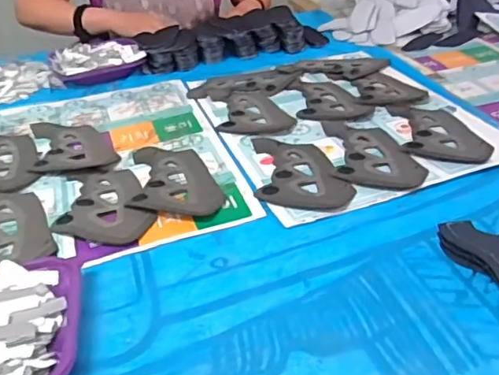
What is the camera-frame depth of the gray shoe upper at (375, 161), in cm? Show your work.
Edge pixels: (323, 122), (427, 176)
Actual span parallel to the image plane ≈ 16.8 cm
Span in the image = √((427 - 323)² + (176 - 122)²) = 117 px
Focal length ≈ 560 px
Distance from the camera = focal length × actual span / span in the image = 560 × 16.8 / 117 = 80.4 cm
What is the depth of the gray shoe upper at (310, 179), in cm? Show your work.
Edge pixels: (252, 140), (354, 196)
Actual span parallel to the image plane ≈ 16.0 cm
Span in the image = √((354 - 252)² + (196 - 140)²) = 116 px
Distance from the camera = focal length × actual span / span in the image = 560 × 16.0 / 116 = 77.2 cm
